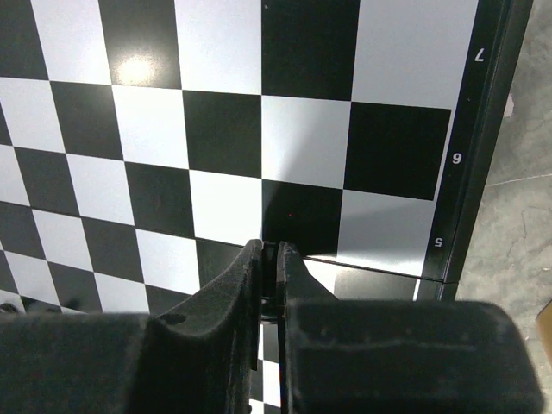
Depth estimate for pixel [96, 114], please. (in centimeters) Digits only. 15.8
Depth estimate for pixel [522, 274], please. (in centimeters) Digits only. 14.5
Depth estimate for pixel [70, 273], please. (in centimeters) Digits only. 20.6
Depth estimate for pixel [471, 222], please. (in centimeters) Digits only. 12.8
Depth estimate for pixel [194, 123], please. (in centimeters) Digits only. 14.5
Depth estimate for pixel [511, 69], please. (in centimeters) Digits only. 10.7
